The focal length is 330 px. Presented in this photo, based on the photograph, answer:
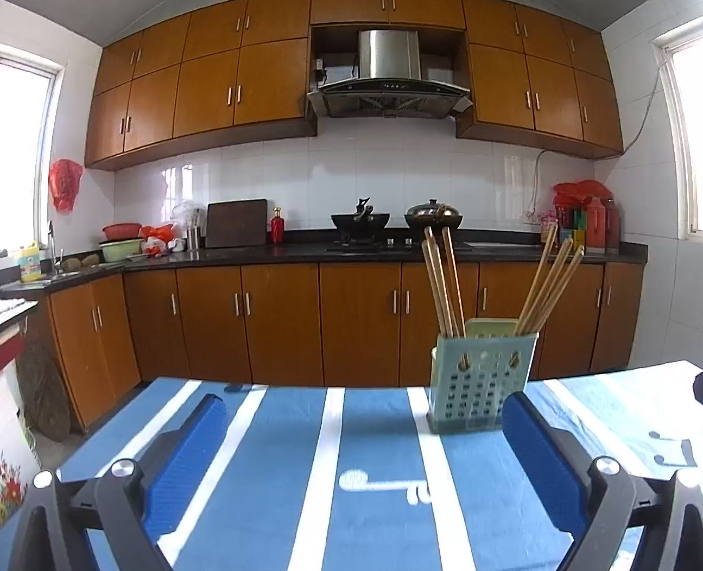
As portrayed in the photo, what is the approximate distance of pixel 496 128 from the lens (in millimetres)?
1656

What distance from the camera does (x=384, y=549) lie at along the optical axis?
0.229 m

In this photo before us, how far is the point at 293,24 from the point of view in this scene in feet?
4.934

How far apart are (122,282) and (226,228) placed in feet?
2.464

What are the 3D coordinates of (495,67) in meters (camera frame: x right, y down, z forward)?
(0.817, -1.294, 1.514)

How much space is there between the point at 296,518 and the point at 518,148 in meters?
2.371

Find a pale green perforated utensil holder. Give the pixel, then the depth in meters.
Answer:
(481, 382), 0.391 meters

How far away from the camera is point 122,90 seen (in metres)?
1.587

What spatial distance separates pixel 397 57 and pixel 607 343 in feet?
6.902

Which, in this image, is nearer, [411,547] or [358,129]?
[411,547]

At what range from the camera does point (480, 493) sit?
0.291 meters

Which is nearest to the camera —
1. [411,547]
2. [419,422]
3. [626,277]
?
[411,547]

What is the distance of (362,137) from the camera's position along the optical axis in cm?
198.8

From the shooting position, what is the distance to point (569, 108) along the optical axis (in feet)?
5.005

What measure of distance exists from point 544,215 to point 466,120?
83.2 cm

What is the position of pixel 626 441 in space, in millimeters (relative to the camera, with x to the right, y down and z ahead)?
(390, 216, 313)

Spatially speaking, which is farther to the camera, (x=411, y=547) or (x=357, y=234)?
(x=357, y=234)

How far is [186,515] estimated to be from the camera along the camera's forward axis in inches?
9.89
